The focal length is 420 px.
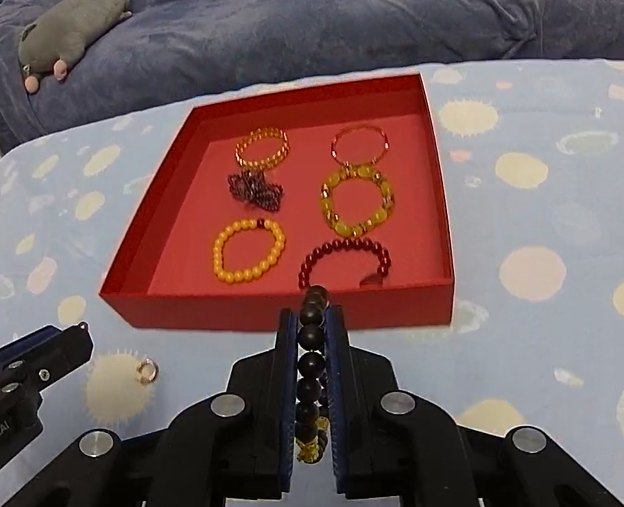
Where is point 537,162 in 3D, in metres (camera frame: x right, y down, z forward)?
(0.196, -0.076, 0.327)

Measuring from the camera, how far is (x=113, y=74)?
0.948 meters

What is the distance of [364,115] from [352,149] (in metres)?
0.048

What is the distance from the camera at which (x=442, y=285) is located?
22.4cm

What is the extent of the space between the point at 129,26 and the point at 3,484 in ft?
4.092

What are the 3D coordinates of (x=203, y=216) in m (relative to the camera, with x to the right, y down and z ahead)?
(-0.100, -0.033, 0.381)

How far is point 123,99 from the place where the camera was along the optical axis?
38.07 inches

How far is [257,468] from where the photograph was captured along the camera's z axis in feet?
0.220

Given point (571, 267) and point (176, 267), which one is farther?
point (176, 267)

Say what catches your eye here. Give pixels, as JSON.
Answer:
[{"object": "dark bead bracelet", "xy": [310, 361]}, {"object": "tray", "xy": [281, 309]}]

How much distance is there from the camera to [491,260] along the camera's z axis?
0.924ft

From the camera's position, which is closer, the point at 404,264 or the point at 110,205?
the point at 404,264

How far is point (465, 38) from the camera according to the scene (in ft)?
2.557

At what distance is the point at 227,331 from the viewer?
29.5 centimetres

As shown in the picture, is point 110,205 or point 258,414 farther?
point 110,205

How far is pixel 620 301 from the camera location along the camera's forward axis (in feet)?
0.758

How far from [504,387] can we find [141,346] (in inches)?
10.09

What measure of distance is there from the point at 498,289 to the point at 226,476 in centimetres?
24.4
